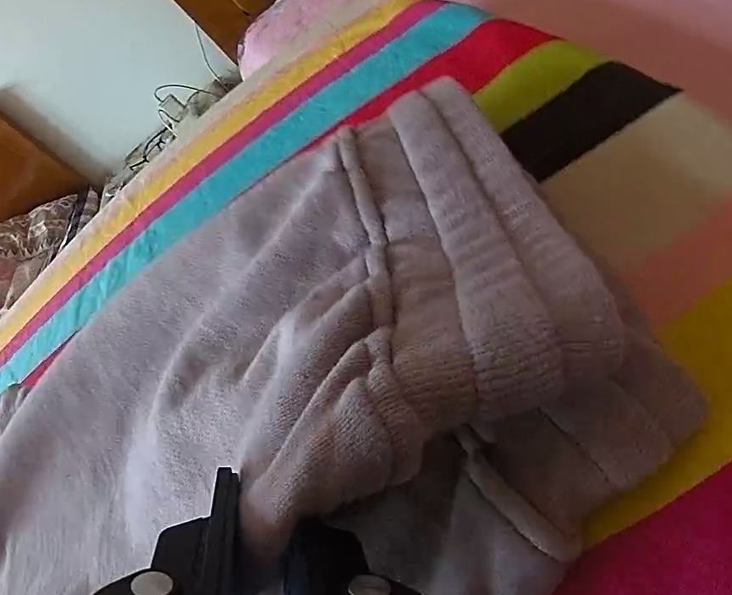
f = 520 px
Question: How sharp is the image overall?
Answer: It is somewhat soft and slightly blurry, though the main folds are still clear.

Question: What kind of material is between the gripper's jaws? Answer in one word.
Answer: Fabric

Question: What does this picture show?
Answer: A black gripper is at a piece of soft greyish-pink clothing with a ribbed band, lying on a bed with a brightly striped cover.

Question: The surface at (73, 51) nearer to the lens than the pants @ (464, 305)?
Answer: No.

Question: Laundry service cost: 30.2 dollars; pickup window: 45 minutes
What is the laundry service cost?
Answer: The laundry service cost is 30.2 dollars.

